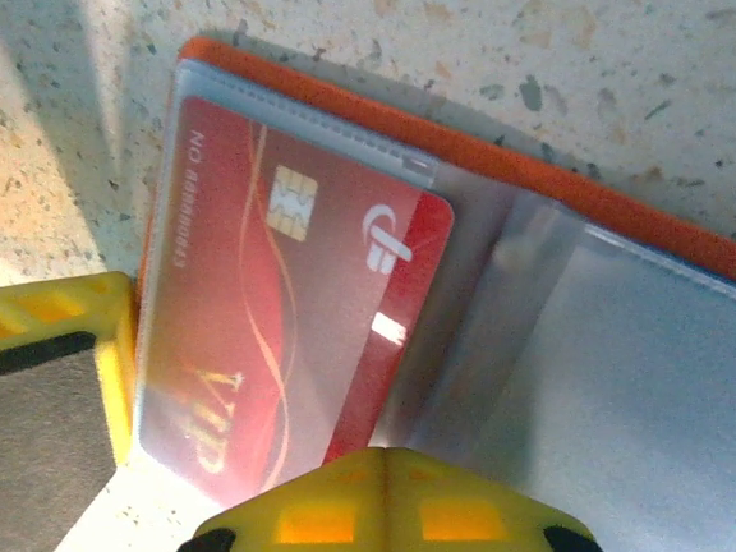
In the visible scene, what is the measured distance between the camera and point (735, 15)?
0.063 m

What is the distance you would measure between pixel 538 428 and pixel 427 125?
5.4 cm

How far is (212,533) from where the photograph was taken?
0.062 metres

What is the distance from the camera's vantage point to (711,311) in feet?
0.224

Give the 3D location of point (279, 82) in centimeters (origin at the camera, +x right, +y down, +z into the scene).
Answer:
(-1.6, -3.4, 8.9)

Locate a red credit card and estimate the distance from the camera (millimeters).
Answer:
(277, 309), 91 millimeters

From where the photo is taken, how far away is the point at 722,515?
75mm

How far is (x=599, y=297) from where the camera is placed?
0.074m

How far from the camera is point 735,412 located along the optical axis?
0.230ft

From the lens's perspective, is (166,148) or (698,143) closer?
(698,143)

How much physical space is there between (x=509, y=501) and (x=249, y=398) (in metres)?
0.054

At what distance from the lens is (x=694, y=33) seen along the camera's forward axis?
6.5cm

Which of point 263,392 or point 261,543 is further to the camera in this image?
point 263,392

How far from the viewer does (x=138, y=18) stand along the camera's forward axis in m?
0.103

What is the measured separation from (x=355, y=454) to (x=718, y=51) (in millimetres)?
80

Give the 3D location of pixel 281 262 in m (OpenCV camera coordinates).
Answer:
(-0.015, -0.002, 0.089)

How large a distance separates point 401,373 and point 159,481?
94 millimetres
